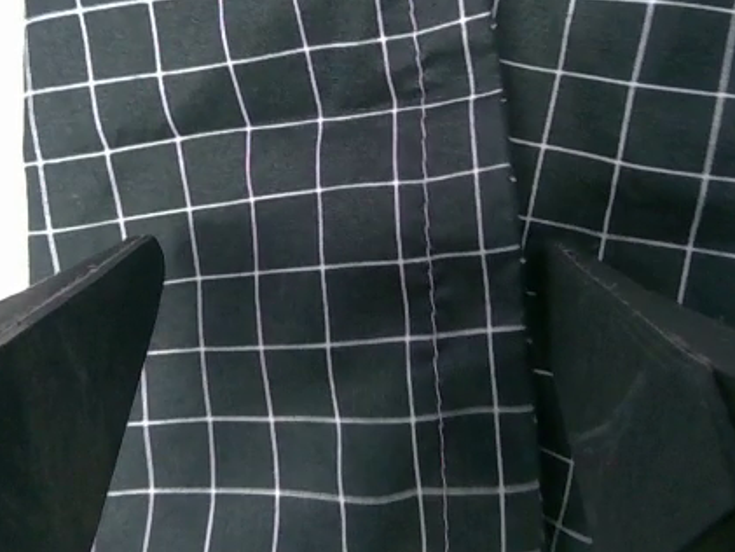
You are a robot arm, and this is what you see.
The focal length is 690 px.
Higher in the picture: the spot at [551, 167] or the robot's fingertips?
the spot at [551, 167]
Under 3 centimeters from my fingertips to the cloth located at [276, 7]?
no
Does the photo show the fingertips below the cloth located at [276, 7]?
yes
